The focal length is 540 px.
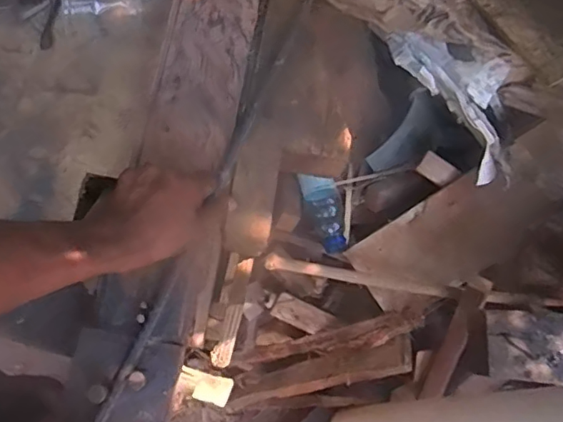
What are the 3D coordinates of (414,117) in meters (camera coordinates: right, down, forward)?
(0.227, -0.163, 0.954)

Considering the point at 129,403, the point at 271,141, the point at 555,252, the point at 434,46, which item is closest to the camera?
the point at 129,403

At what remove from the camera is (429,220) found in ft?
3.056

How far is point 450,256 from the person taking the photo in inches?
37.38

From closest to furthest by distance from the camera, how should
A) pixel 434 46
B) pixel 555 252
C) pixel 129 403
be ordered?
1. pixel 129 403
2. pixel 434 46
3. pixel 555 252

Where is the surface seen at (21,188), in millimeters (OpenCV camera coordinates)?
(-297, -25, 585)

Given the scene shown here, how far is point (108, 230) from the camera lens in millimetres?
449

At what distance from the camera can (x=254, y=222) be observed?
1.851ft

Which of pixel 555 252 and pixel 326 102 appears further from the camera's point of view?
pixel 555 252

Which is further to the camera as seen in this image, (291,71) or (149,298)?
(291,71)

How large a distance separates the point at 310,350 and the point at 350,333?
0.296ft

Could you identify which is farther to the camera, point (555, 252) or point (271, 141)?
point (555, 252)

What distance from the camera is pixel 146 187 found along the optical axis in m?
0.492

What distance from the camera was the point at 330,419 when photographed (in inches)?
40.61

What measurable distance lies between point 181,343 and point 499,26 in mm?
701

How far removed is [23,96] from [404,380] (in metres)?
0.769

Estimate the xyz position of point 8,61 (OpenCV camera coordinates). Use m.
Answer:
(-0.334, -0.183, 0.621)

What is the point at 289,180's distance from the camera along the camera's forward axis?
0.933 meters

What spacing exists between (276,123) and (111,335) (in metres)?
0.282

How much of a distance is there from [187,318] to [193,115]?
221 millimetres

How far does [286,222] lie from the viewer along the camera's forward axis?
3.006 ft

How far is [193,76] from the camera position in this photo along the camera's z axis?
1.991ft

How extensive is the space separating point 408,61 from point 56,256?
23.79 inches
